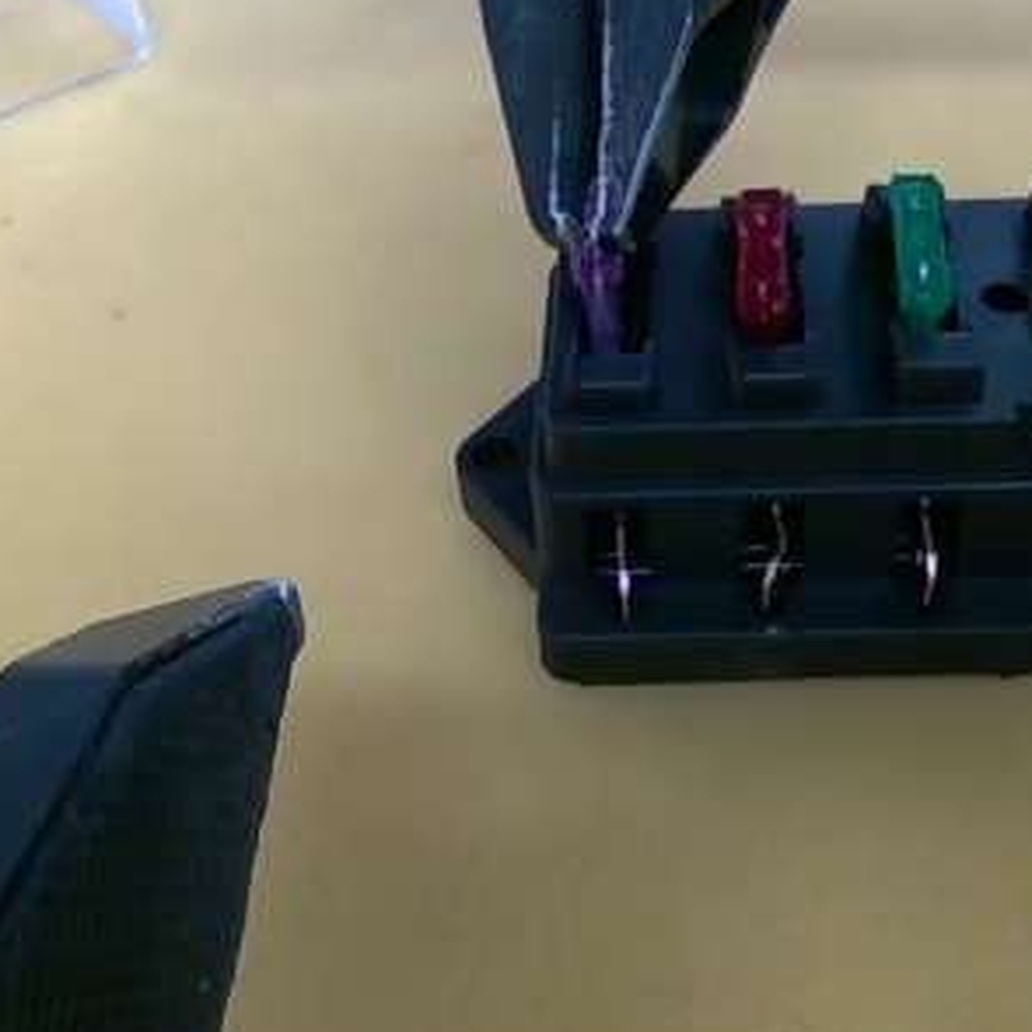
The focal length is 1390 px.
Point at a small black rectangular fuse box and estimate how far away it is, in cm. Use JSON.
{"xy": [904, 432], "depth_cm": 12.7}
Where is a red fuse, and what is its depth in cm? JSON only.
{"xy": [764, 208], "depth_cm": 13.8}
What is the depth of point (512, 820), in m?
0.133
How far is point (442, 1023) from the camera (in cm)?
11.7
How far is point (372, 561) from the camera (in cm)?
15.6
